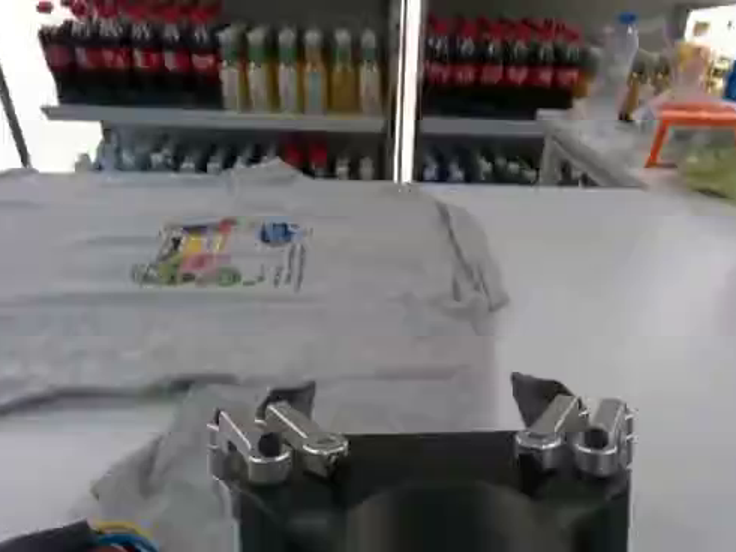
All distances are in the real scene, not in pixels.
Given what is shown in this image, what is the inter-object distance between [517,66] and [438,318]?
1055 mm

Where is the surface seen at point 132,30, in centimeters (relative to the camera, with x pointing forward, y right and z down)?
(123.4, -56.2, -58.6)

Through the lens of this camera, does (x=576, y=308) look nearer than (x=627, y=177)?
Yes

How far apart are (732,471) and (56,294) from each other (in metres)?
0.460

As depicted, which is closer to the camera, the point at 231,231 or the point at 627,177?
the point at 231,231

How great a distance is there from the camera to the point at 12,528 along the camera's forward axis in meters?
0.230

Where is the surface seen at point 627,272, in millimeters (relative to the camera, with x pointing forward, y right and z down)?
(442, 240, -4)

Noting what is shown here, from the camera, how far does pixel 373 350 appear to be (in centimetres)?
33.5

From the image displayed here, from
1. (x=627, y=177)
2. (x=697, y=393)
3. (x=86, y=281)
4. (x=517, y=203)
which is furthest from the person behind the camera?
(x=627, y=177)

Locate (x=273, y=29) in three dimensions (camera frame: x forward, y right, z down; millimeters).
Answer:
(1248, -231, -607)

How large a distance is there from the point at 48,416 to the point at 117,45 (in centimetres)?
122.5

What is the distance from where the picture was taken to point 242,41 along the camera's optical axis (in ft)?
4.056

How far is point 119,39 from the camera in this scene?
1.237m

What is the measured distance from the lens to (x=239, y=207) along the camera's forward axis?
53.2cm

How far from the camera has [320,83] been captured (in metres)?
1.266

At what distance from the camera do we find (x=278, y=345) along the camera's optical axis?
338mm

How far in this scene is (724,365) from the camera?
0.330 metres

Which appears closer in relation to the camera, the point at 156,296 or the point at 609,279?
the point at 156,296

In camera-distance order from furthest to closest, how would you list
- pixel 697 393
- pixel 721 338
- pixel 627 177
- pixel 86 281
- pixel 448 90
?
pixel 448 90
pixel 627 177
pixel 86 281
pixel 721 338
pixel 697 393

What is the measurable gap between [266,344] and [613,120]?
36.99 inches

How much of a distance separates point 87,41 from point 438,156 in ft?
3.009

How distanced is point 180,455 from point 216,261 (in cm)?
20.3

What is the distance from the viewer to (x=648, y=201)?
59.4 centimetres
